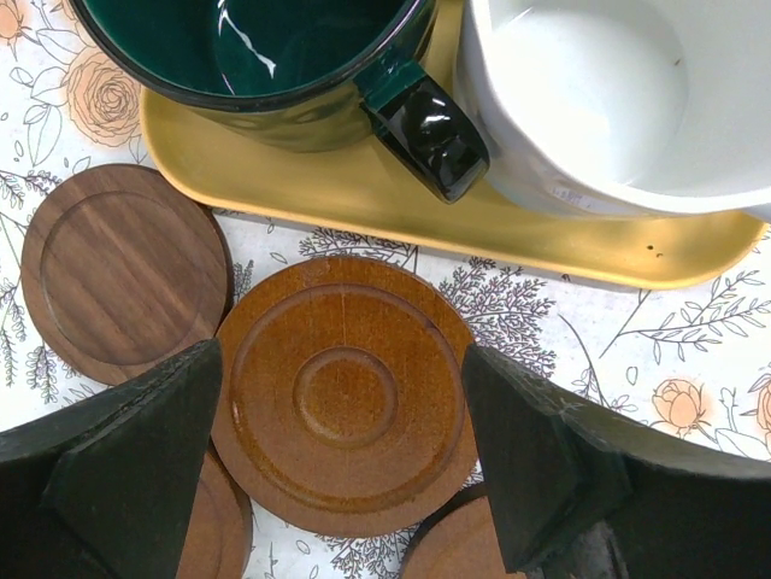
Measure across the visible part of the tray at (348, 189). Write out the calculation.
Physical span ≈ 20.8 cm
Edge pixels: (144, 140), (735, 263)
Span in the image = sqrt((735 - 144)^2 + (263 - 140)^2) = 604 px
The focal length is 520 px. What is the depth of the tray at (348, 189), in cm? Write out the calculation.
Depth = focal length * physical span / span in the image = 520 * 20.8 / 604 = 17.9 cm
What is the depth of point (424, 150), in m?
0.122
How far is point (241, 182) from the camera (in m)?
0.198
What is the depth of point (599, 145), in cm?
18.3
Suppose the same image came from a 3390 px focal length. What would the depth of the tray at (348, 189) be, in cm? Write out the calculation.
Depth = focal length * physical span / span in the image = 3390 * 20.8 / 604 = 116.7 cm
